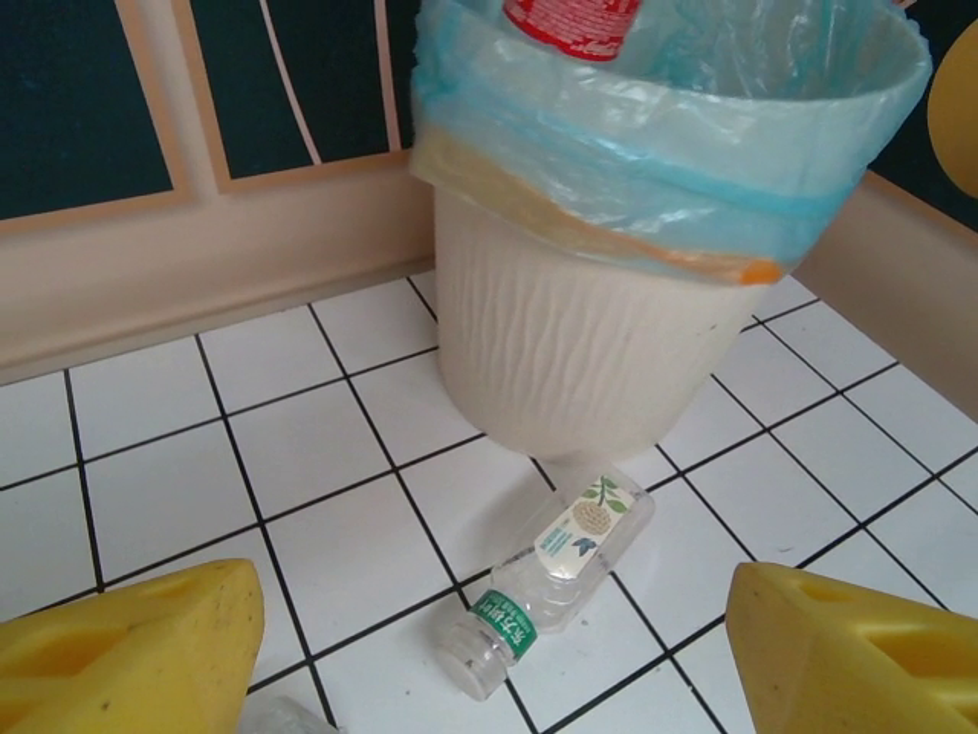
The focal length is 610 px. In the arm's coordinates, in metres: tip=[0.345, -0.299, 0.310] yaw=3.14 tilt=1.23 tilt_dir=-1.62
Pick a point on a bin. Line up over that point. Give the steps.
Bin: pixel (589, 360)
Where the gripper would land: below the picture
Error right in the picture ≈ 0.075 m
Error up in the picture ≈ 0.206 m
Picture right, in the arm's axes = (cos(yaw), sin(yaw)) = (cos(3.14), sin(3.14)) = (-1.000, 0.002)
Picture up, in the arm's axes = (-sin(yaw), cos(yaw)) = (-0.002, -1.000)
Move = error right * picture right + error up * picture up = 0.075 * (-1.000, 0.002) + 0.206 * (-0.002, -1.000) = (-0.075, -0.206) m
Target = tip + move = (0.345, -0.299) + (-0.075, -0.206) = (0.270, -0.505) m
Length of the move = sqrt((-0.075)^2 + (-0.206)^2) = 0.219 m
Lined up before moving (within 0.02 m)? 0.219 >= 0.02, so no
